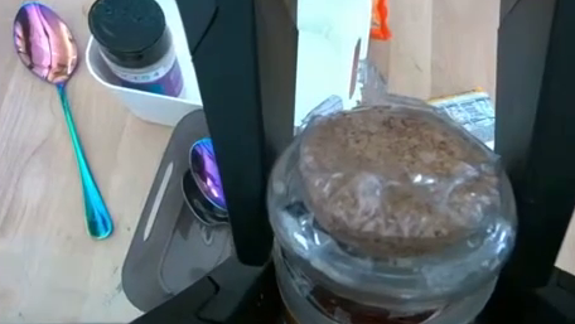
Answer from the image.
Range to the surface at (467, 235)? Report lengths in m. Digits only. 0.059
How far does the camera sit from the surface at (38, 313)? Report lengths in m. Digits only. 0.312
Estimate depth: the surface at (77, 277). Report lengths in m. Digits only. 0.322
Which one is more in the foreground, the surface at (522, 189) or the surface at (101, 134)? surface at (522, 189)
